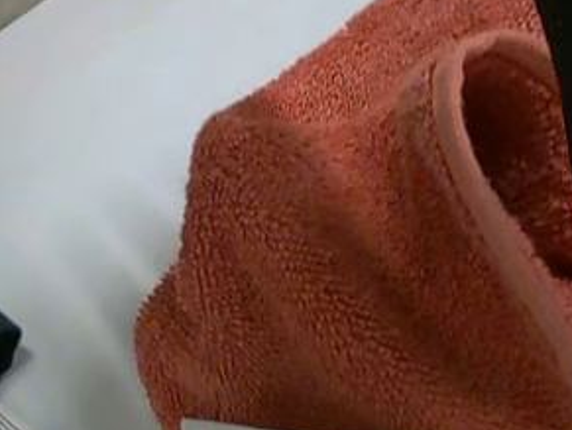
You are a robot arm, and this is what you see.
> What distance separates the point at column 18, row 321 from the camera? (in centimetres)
That's 28.1 centimetres.
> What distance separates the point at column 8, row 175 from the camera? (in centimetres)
That's 37.8 centimetres.
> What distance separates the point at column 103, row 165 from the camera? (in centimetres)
That's 34.7 centimetres.
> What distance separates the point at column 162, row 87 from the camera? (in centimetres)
That's 37.8 centimetres.
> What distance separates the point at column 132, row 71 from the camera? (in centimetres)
That's 40.8 centimetres.
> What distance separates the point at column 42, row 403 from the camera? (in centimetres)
That's 24.3 centimetres.
